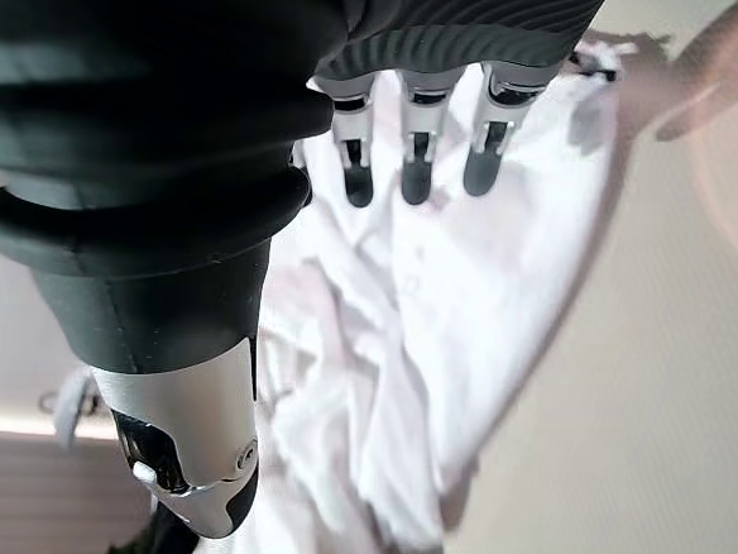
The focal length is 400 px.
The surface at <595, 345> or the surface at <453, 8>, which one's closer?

the surface at <453, 8>

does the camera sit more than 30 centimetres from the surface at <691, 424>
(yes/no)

no

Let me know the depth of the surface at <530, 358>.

around 21.7 centimetres

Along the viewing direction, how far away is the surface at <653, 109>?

around 20.3 centimetres

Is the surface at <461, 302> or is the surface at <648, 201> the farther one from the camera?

the surface at <461, 302>

